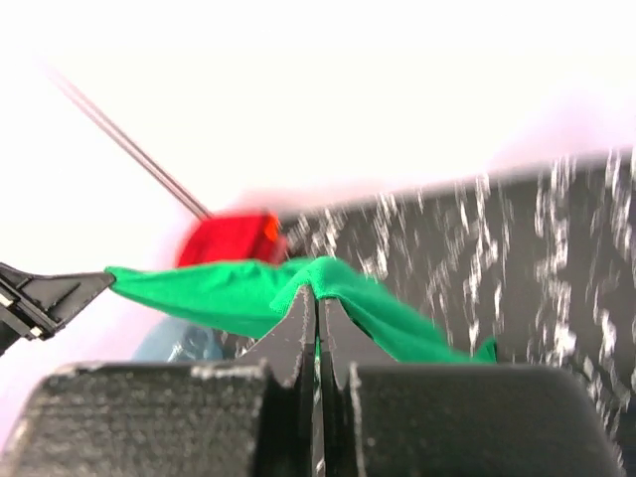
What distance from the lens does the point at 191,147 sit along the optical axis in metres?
0.93

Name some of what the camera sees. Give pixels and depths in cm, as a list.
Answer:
- red t-shirt [227,238]: 94.3 cm

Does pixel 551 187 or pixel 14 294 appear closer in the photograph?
pixel 14 294

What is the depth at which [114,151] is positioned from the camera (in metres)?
0.93

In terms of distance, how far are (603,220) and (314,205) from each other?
62.8cm

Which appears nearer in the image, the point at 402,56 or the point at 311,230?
the point at 402,56

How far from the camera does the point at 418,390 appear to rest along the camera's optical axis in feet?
0.11

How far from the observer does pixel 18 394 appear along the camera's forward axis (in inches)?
29.09

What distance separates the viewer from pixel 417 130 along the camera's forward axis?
0.75 meters

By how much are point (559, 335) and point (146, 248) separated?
904mm

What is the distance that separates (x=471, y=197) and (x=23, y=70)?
3.078 ft

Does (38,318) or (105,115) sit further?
(105,115)

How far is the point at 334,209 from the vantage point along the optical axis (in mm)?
972

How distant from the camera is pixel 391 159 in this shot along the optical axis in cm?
83.0

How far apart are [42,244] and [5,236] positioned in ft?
0.21

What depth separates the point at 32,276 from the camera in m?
0.42

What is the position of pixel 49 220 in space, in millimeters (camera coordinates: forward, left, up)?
(801, 568, 47)

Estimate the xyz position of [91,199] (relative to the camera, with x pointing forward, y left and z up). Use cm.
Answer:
(87.7, 52.3, 9.9)
